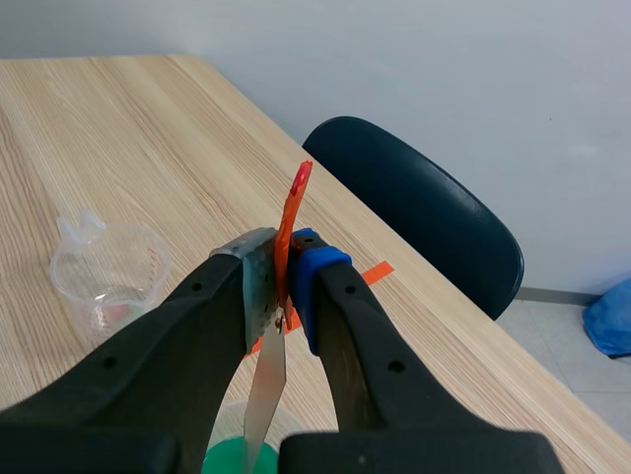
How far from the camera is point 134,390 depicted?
6.0 cm

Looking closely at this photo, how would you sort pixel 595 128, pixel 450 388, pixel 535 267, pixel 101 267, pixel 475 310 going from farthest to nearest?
pixel 535 267, pixel 595 128, pixel 475 310, pixel 450 388, pixel 101 267

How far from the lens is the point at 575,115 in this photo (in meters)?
1.035

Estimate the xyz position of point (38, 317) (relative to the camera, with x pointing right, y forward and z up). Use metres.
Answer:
(-0.274, 0.369, -0.080)

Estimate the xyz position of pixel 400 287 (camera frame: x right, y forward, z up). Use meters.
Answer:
(0.108, 0.526, -0.072)

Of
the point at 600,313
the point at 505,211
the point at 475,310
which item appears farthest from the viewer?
the point at 600,313

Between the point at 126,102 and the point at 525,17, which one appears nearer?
the point at 126,102

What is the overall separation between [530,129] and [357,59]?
1.769 feet

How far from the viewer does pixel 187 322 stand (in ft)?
0.249

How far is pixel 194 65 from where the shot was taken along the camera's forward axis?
0.811 m

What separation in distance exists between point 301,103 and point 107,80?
427 millimetres

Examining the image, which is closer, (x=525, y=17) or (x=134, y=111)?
(x=134, y=111)

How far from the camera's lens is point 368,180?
0.670 meters

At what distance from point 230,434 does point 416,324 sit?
0.846 ft

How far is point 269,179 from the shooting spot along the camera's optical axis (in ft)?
2.019

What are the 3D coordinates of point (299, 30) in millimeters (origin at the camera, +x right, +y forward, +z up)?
(-48, 827, 441)

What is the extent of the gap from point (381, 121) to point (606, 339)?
1.385 metres

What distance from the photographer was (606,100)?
3.315 ft

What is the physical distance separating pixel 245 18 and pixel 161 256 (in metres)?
0.643

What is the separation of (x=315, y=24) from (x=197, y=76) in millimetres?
276

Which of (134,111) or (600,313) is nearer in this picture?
(134,111)

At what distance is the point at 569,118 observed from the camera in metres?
1.039

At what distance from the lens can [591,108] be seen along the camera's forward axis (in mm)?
1024
